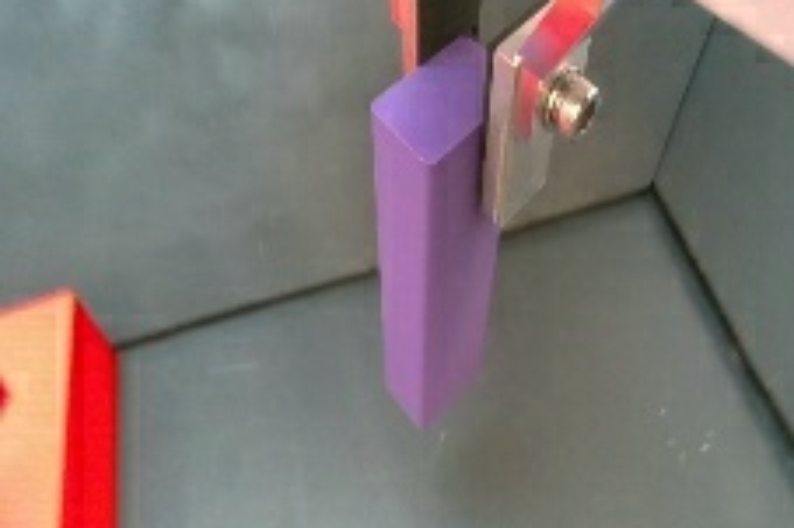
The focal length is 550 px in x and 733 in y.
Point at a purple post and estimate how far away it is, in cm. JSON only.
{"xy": [435, 246], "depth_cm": 14.8}
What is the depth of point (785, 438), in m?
0.288
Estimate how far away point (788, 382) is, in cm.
28.6
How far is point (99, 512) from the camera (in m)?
0.259
